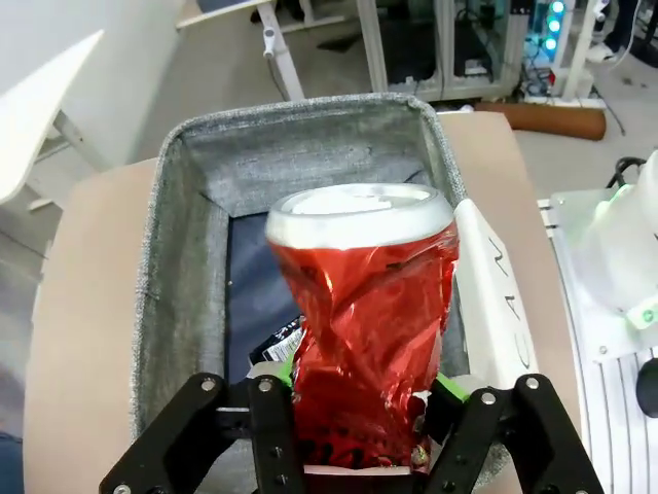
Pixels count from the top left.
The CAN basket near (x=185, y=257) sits 298 mm from the camera.
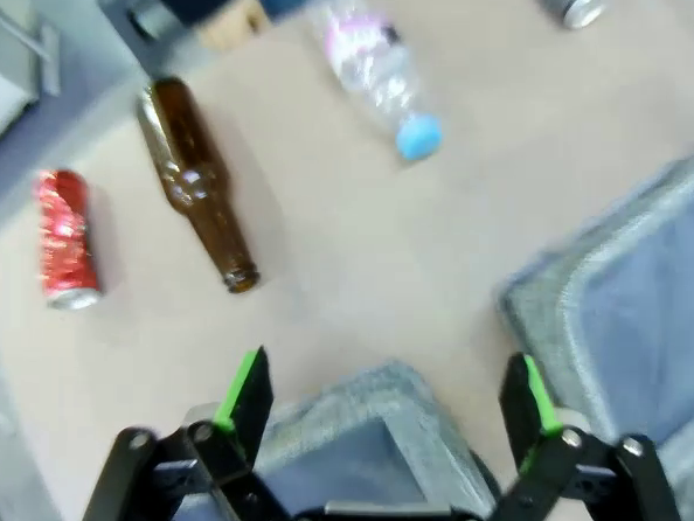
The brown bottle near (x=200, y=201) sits 300 mm from the camera.
